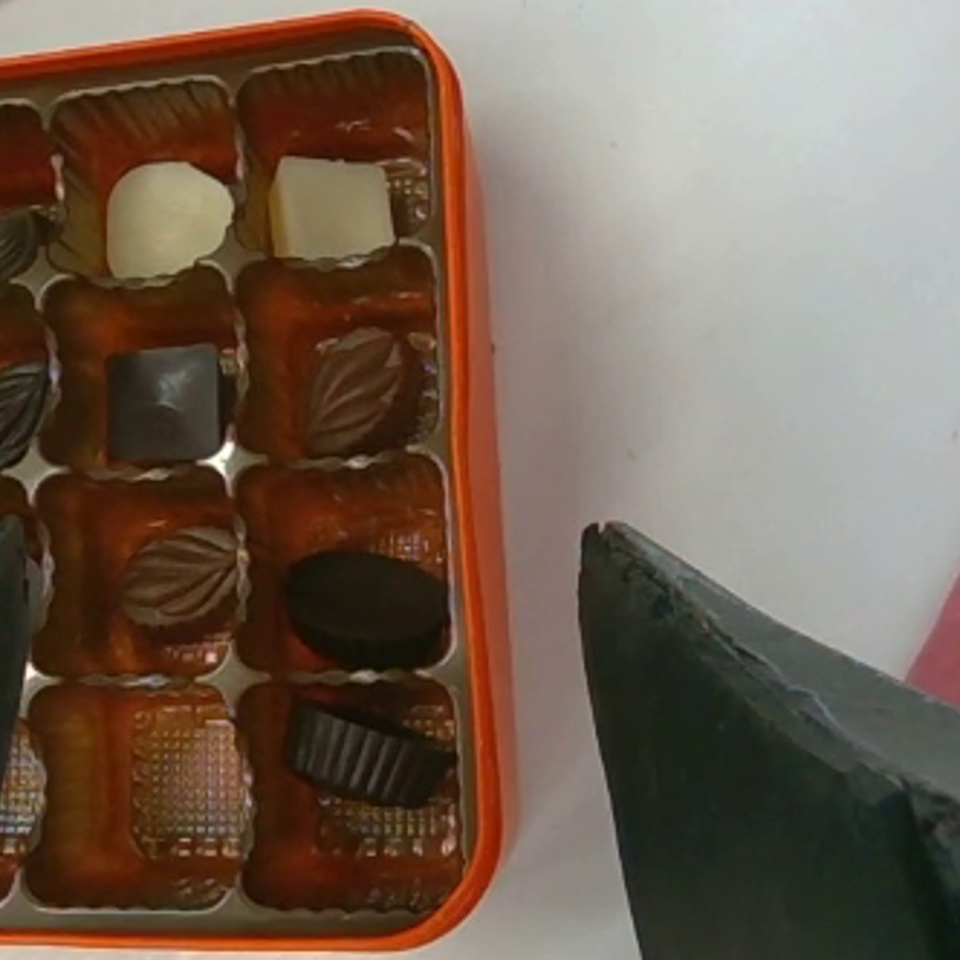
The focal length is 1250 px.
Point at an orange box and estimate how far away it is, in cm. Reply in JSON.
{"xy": [169, 837], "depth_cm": 27.3}
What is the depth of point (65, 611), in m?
0.28
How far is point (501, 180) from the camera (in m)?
0.30
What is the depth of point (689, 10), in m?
0.30
